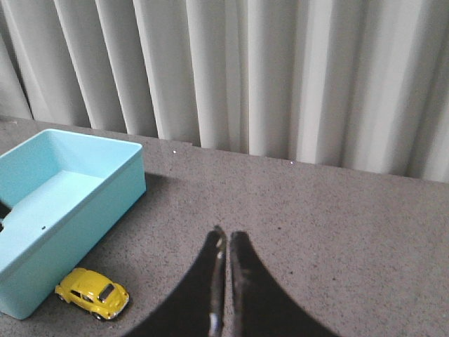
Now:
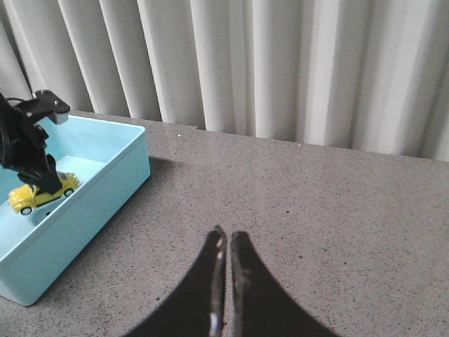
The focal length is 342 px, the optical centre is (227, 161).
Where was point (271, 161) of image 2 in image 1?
[264, 179]
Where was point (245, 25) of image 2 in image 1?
[240, 48]
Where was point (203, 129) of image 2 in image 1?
[198, 146]
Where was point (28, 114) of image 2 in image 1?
moved
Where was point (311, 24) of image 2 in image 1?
[303, 49]
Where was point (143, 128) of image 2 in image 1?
[140, 145]
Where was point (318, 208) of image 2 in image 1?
[308, 224]
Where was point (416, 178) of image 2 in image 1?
[403, 197]
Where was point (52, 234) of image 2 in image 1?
[49, 248]
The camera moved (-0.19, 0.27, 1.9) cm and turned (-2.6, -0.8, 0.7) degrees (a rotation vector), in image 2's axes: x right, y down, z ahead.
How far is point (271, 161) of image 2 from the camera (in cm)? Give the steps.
In image 1: (264, 179)
Lens distortion: small
With the camera's turn undone = (264, 179) rotated by (2.6, 0.8, -0.7) degrees = (269, 163)
Disparity in x = 269 - 271 = -2 px, too small to triangulate
Depth by eye ≈ 67.5 cm
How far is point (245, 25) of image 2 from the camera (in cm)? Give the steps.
In image 1: (240, 48)
Lens distortion: small
With the camera's turn undone = (240, 48) rotated by (2.6, 0.8, -0.7) degrees = (244, 30)
Disparity in y = 30 - 25 = 5 px, too small to triangulate
Depth by eye ≈ 65.1 cm
